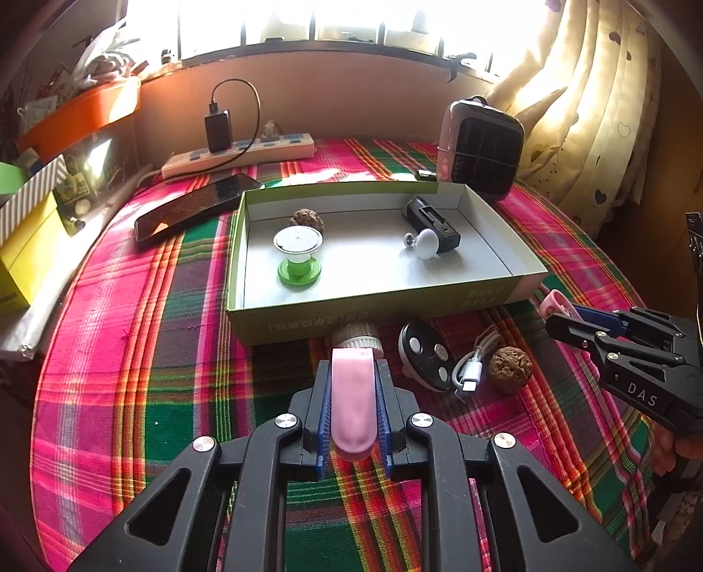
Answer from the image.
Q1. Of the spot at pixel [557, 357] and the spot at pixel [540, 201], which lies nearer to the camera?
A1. The spot at pixel [557, 357].

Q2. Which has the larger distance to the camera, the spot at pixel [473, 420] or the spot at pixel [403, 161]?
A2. The spot at pixel [403, 161].

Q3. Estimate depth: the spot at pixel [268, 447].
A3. 64 millimetres.

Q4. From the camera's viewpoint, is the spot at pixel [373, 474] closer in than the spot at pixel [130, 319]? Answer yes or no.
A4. Yes.

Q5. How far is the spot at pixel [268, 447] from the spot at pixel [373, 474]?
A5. 80 millimetres.

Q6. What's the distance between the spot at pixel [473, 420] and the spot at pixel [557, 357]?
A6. 103 millimetres.

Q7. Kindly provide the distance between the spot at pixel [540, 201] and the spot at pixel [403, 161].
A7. 269 millimetres.

